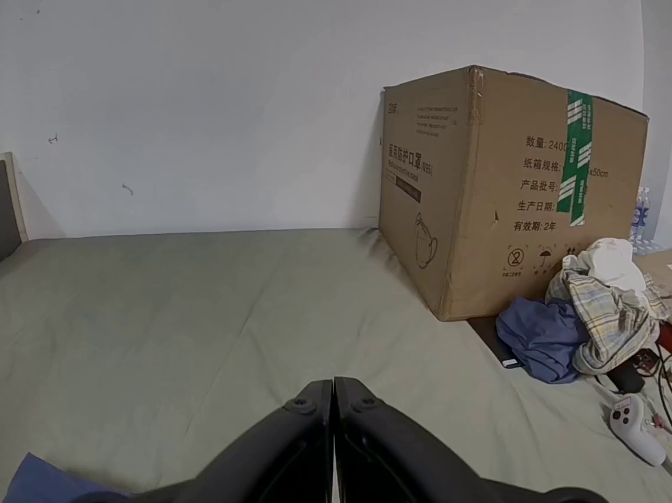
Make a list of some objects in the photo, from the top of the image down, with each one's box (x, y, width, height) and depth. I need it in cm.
1. large brown cardboard box: [380, 66, 267, 254], 55.5 cm
2. white cloth: [578, 238, 68, 56], 52.6 cm
3. plaid cloth: [545, 255, 124, 121], 46.0 cm
4. blue cloth: [496, 298, 94, 86], 49.8 cm

